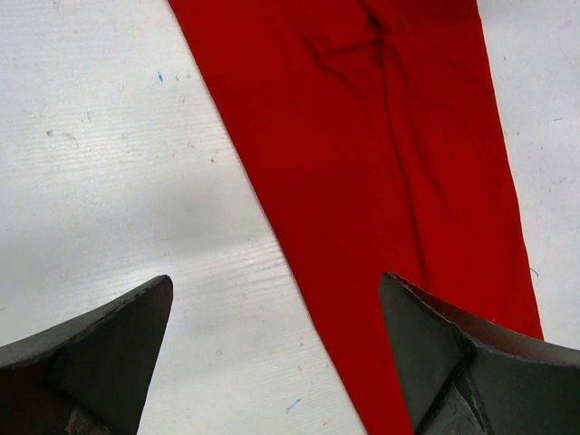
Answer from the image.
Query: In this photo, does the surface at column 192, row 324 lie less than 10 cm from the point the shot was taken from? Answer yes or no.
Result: No.
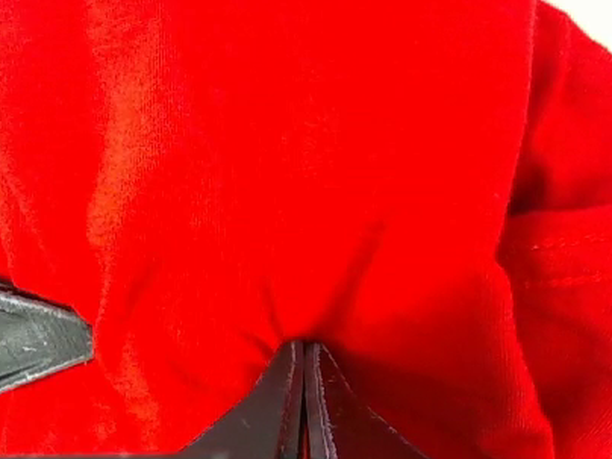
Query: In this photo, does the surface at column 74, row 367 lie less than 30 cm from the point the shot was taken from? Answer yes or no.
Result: Yes.
